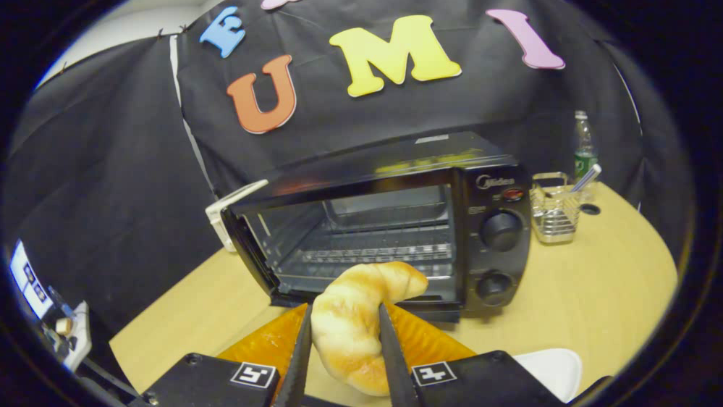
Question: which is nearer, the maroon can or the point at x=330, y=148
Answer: not visible

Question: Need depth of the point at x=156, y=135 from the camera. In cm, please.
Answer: 68.2

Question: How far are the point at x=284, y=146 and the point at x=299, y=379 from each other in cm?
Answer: 81.8

